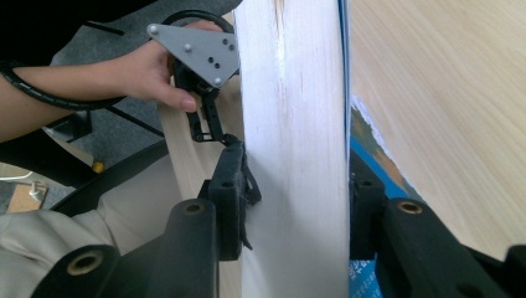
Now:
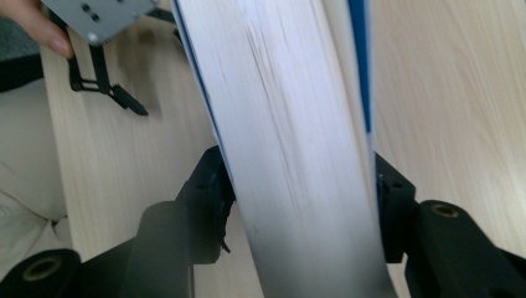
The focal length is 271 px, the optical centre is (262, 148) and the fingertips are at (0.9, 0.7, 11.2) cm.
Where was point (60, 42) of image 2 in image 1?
[188, 100]
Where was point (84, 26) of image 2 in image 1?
[211, 74]
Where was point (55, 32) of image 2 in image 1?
[184, 94]
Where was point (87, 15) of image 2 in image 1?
[212, 65]
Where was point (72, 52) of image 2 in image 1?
[196, 107]
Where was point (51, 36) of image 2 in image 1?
[182, 98]
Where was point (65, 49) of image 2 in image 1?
[192, 103]
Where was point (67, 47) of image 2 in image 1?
[194, 102]
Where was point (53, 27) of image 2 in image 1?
[182, 91]
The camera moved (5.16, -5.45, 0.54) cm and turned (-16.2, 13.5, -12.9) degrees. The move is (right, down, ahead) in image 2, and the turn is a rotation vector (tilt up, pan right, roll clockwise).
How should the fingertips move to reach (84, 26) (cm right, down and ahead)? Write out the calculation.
Match in image 1: (211, 74)
Lens distortion: small
Corrected for the turn = (211, 74) rotated by (16.2, -13.5, 12.9) degrees = (160, -48)
Parallax in x = 160 - 84 = 76 px
Pixels from centre = 160 - 262 = -102 px
Depth = (focal length * move right - pixels from centre * move ahead) / parallax = (271 * 5.16 - (-102) * 0.54) / 76 = (1398.36 - (-55.08)) / 76 = 1453.44 / 76 = 19.1 cm
Right of the camera ≈ -12.7 cm
Down from the camera ≈ -8.7 cm
Offset = (right, down, depth) - fingertips = (-12.7, -8.7, 19.1) - (0.9, 0.7, 11.2) = (-13.6, -9.4, 7.9) cm
Between the fingers? no
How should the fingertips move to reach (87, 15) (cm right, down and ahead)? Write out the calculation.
Match in image 1: (212, 65)
Lens distortion: small
Corrected for the turn = (212, 65) rotated by (16.2, -13.5, 12.9) degrees = (163, -60)
Parallax in x = 163 - 87 = 76 px
Pixels from centre = 163 - 262 = -99 px
Depth = (focal length * move right - pixels from centre * move ahead) / parallax = (271 * 5.16 - (-99) * 0.54) / 76 = (1398.36 - (-53.46)) / 76 = 1451.82 / 76 = 19.1 cm
Right of the camera ≈ -12.5 cm
Down from the camera ≈ -9.5 cm
Offset = (right, down, depth) - fingertips = (-12.5, -9.5, 19.1) - (0.9, 0.7, 11.2) = (-13.4, -10.2, 7.9) cm
Between the fingers? no
